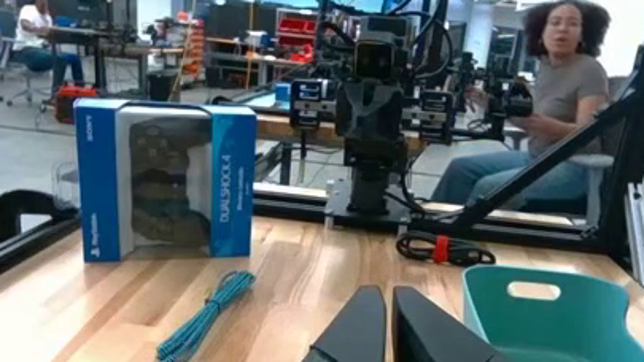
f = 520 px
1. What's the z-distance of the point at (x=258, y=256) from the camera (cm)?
approximately 60.5 centimetres
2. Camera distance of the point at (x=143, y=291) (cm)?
approximately 50.4 centimetres
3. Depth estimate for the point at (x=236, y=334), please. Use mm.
approximately 444 millimetres
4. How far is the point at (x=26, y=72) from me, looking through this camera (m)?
approximately 5.406 metres
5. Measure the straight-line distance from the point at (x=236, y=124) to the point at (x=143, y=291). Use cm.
approximately 19.6 centimetres
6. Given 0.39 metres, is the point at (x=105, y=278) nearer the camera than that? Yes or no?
no
